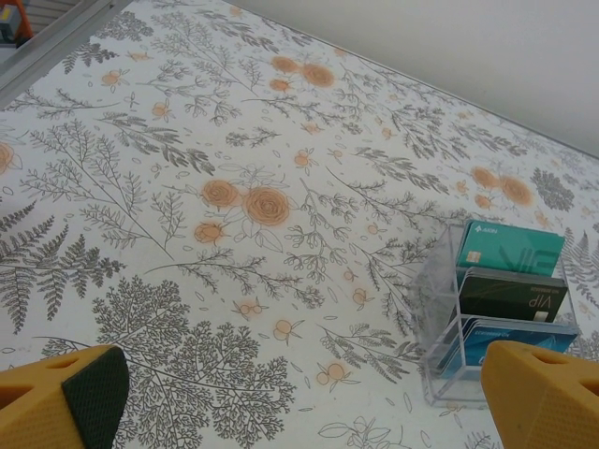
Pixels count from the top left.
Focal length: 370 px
Need the left-right offset of the teal credit card at [491, 245] wrt the fingertips.
(A) 5.6 inches left (B) 5.6 inches right
(B) 5.6 inches right
How much lateral travel brings the tool tip in line with the card holder at [433, 294]?
(A) 4.0 inches left (B) 4.0 inches right
(B) 4.0 inches right
Tell me whether the jaws would still fall short of the card holder at [433, 294] once pushed 4.1 inches along their axis.
(A) No (B) Yes
(B) Yes
In the approach direction, what's the distance between the fingertips and the teal credit card at [491, 245]?
(A) 6.8 inches (B) 4.8 inches
(A) 6.8 inches
